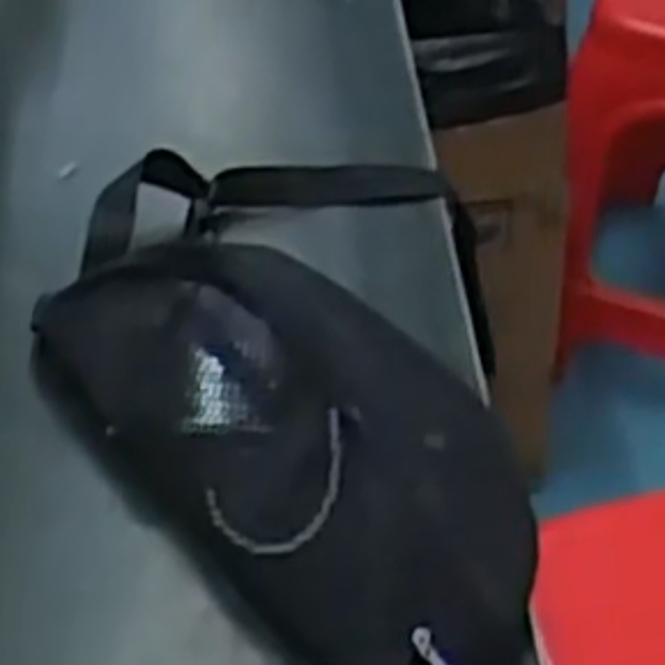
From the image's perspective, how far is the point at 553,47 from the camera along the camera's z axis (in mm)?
1237

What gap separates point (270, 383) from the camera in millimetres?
627

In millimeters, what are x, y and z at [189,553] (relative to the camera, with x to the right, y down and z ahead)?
(-64, 99, 629)

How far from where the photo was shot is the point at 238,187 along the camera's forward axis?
2.638 feet

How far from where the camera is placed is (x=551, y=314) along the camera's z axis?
143.6 centimetres

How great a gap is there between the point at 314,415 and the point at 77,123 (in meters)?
0.387

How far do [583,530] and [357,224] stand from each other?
0.989ft

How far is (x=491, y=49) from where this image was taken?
3.978ft

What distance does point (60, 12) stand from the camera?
3.229ft

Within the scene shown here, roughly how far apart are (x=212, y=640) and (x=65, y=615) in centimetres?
6.3

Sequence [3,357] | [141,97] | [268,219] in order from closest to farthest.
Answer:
[3,357]
[268,219]
[141,97]

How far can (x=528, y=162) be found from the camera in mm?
1301

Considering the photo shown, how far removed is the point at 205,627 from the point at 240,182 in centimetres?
29.5

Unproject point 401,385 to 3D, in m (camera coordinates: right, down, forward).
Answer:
(0.032, 0.024, 0.650)

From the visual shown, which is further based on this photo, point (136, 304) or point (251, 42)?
point (251, 42)

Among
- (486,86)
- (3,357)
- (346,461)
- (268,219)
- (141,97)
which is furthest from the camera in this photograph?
(486,86)

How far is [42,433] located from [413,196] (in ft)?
0.878

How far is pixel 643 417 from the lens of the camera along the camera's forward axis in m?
1.636

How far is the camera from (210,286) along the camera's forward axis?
0.645 meters

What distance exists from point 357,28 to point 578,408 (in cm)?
71.7

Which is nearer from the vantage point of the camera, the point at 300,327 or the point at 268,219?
the point at 300,327

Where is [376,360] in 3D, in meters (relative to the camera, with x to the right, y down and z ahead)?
(0.020, 0.013, 0.662)

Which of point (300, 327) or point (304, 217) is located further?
point (304, 217)
